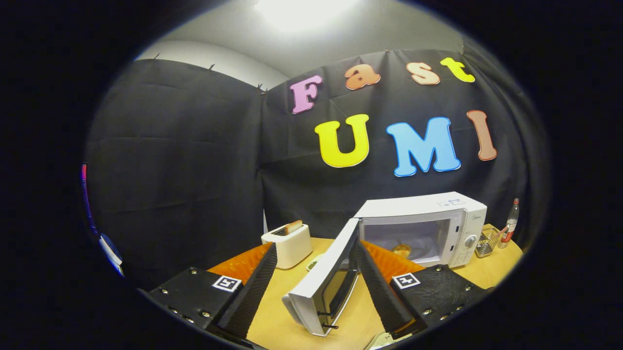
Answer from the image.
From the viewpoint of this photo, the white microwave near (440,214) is 0.313 m away.
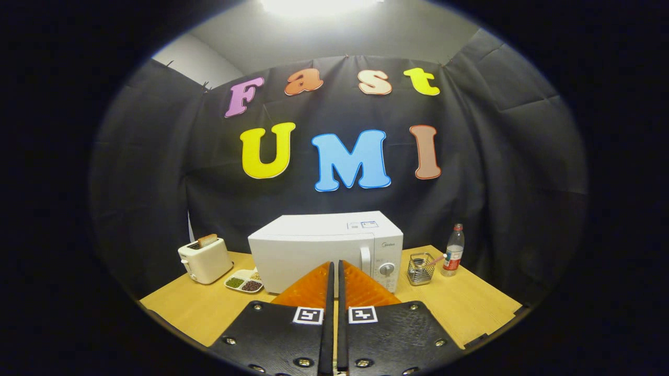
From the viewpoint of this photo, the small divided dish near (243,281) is 0.488 m away.
